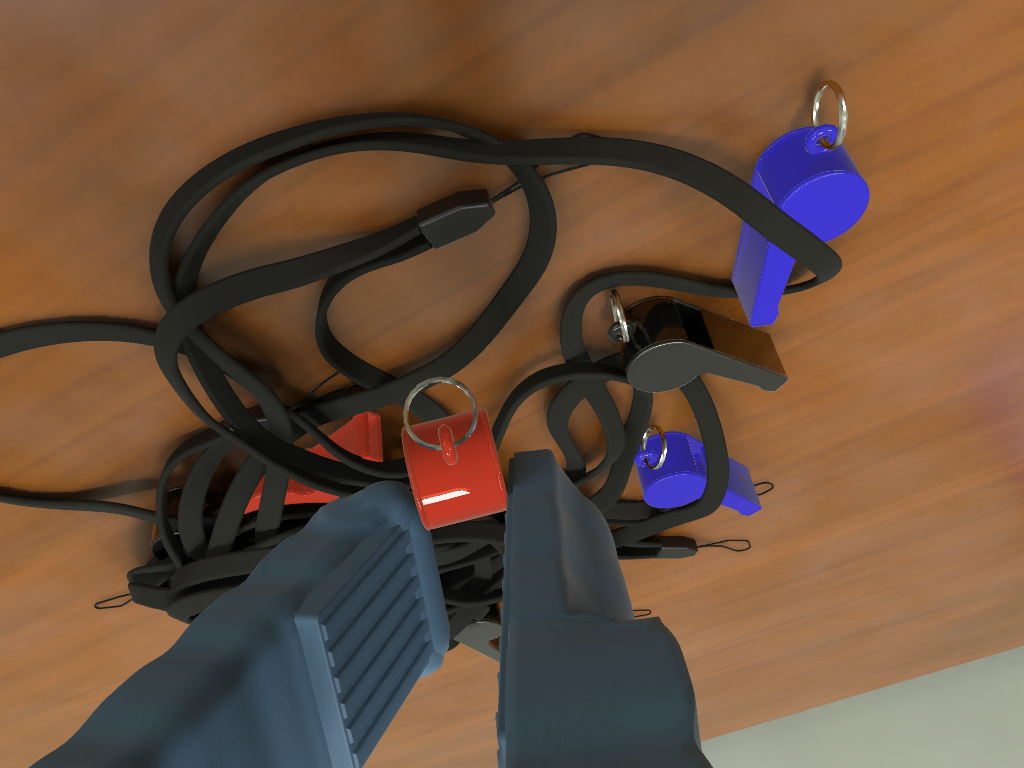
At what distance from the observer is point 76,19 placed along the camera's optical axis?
6.13 inches

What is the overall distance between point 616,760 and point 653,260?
15.2 cm

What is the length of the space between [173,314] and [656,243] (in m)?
0.117

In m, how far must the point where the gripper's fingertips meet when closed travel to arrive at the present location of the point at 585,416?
0.087

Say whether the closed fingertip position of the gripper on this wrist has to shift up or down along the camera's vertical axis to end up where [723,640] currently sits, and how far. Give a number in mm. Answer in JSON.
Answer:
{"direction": "down", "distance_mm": 98}

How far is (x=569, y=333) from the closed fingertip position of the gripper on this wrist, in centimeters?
6.3

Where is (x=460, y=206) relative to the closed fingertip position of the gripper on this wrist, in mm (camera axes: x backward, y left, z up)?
(-2, 13, 71)

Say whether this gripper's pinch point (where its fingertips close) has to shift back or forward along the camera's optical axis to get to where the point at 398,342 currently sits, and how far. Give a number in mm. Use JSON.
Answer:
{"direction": "forward", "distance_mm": 43}

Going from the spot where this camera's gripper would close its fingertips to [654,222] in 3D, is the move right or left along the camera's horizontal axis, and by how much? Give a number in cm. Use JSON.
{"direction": "right", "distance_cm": 3.3}

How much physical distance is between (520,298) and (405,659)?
0.096 m

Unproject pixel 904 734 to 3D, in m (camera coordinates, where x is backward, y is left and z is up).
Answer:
(-0.606, -0.271, -0.242)

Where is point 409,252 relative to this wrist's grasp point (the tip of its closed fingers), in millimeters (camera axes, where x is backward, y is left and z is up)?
(-10, 25, 62)

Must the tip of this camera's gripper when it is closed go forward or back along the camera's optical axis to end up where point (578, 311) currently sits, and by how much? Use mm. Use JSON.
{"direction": "forward", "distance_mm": 37}

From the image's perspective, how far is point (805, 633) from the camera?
45.2cm

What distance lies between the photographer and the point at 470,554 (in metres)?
0.282

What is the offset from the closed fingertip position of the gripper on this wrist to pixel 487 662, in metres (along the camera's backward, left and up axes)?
(-0.232, 0.013, -0.103)

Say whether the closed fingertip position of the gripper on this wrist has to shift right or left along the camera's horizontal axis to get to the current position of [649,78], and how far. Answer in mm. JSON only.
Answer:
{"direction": "right", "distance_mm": 27}

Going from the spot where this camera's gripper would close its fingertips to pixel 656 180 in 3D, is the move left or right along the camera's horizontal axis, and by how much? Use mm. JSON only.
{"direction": "right", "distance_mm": 32}

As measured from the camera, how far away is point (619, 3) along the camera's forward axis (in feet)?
0.549

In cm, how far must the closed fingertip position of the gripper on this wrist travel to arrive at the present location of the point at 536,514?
3.9
